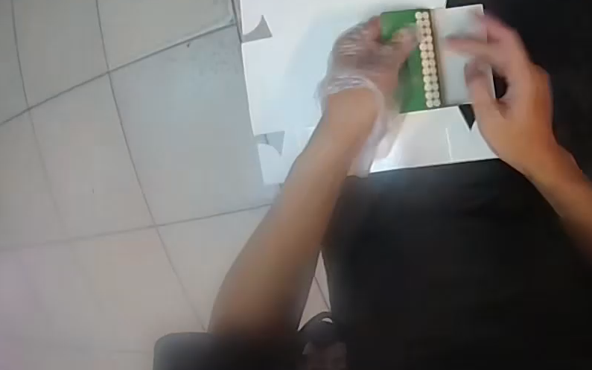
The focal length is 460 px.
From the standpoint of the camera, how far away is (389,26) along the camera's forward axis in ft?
1.44

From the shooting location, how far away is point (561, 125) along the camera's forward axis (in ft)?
1.55

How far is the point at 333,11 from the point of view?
48.0 cm

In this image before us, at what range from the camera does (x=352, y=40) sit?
423mm

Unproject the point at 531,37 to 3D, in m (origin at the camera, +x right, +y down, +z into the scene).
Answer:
(0.279, -0.178, 0.477)

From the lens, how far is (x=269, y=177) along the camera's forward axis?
547mm

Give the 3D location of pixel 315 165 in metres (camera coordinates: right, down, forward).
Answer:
(0.018, -0.018, 0.418)

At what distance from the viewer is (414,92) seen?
449mm

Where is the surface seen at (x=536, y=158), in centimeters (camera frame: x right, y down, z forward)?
(21.7, -2.1, 37.4)

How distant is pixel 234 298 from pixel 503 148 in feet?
0.96

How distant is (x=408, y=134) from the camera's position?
47.5cm

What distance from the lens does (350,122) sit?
1.353ft

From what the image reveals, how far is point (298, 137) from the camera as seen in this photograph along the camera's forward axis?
1.712 feet
